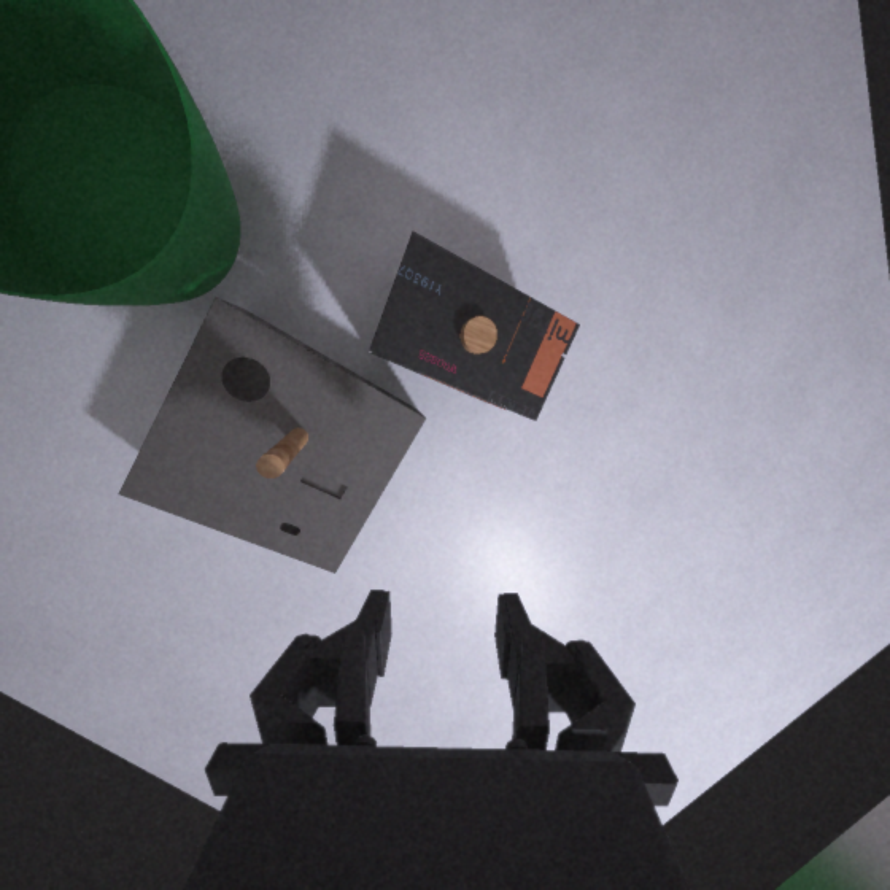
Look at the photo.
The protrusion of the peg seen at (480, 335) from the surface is 0.6 cm.
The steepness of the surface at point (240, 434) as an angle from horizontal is 0°.
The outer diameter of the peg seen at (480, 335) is 1.7 cm.
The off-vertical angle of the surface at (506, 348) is 90°.
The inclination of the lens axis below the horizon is 71°.
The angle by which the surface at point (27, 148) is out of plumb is 90°.
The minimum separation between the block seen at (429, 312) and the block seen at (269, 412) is 1.6 cm.
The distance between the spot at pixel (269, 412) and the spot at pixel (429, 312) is 9.6 cm.
